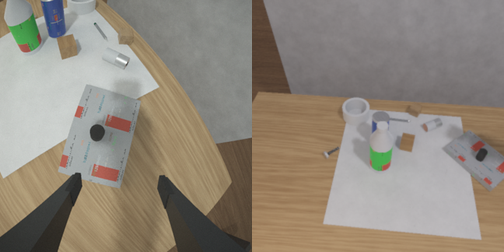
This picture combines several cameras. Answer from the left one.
I'd like the distance from the camera to the box @ x=114, y=143. Answer in cm.
Answer: 27 centimeters.
Tell me if the battery @ x=115, y=58 is beyond 10 centimeters from the camera.
Answer: Yes.
How far from the camera would you say the pen @ x=101, y=31 is in cm?
Answer: 34 centimeters.
Using depth, how far is the pen @ x=101, y=31 from the battery @ x=115, y=58 in cm?
Answer: 12 centimeters.
